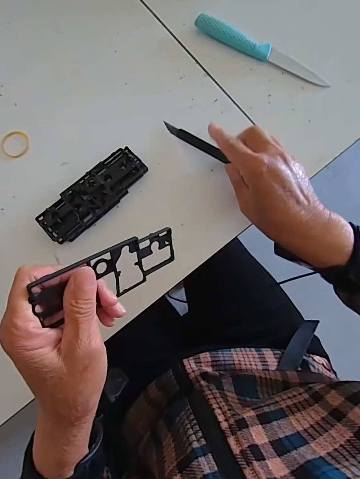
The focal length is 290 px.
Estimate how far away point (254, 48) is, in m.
0.350
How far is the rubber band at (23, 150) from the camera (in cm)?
33.4
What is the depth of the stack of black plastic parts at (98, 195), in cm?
31.8
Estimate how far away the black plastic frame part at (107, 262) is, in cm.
22.5
